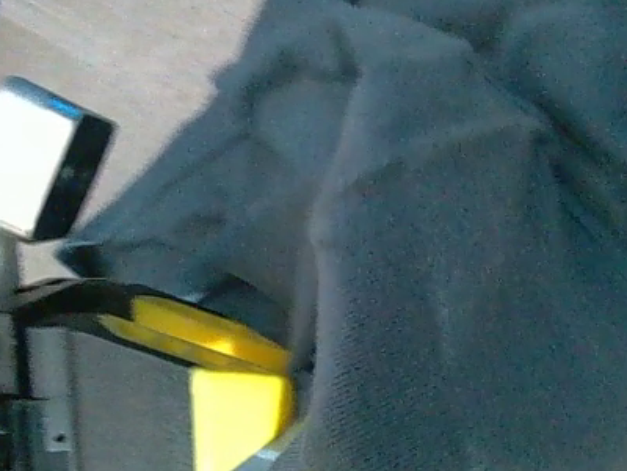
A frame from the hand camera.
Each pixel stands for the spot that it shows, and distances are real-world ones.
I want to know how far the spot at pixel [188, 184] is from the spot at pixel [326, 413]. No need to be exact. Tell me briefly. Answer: Estimated: 0.28 meters.
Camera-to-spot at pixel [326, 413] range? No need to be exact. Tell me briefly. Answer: It's 0.09 meters away.
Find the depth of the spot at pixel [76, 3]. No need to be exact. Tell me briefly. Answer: Roughly 0.62 meters from the viewpoint.
